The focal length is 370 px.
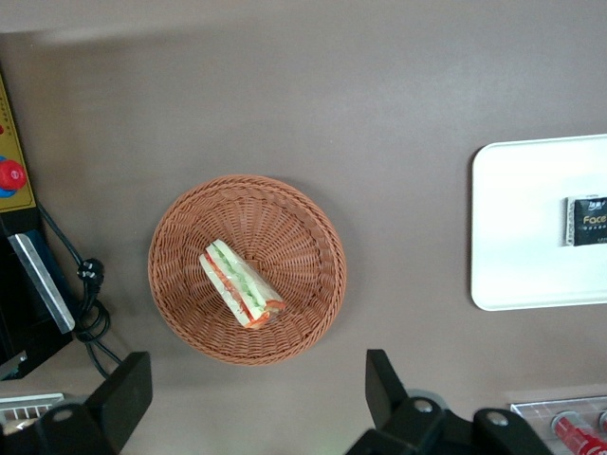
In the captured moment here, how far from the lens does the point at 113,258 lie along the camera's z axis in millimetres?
600

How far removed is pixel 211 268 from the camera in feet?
1.758

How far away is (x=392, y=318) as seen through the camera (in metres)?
0.611

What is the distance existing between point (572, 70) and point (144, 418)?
89.3 centimetres

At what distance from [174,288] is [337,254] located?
25.9cm

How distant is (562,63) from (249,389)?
2.323 ft

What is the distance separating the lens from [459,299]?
0.601 m

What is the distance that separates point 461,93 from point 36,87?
2.078 feet

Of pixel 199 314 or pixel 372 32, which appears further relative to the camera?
pixel 199 314

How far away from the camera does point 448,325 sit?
611mm

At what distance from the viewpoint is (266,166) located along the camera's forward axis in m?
0.564

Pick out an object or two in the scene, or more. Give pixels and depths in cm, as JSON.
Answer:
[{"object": "basket", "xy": [304, 227], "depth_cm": 56.7}, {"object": "sandwich", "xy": [239, 283], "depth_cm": 50.6}, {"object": "tray", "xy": [523, 227], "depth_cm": 57.4}]

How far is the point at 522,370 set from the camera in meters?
0.624

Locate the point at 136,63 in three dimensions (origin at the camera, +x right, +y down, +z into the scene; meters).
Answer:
(-0.251, -0.249, 0.540)

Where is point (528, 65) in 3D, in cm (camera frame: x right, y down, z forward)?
(32.2, -24.1, 52.8)

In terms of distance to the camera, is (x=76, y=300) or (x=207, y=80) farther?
(x=76, y=300)

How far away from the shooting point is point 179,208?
52.4 cm
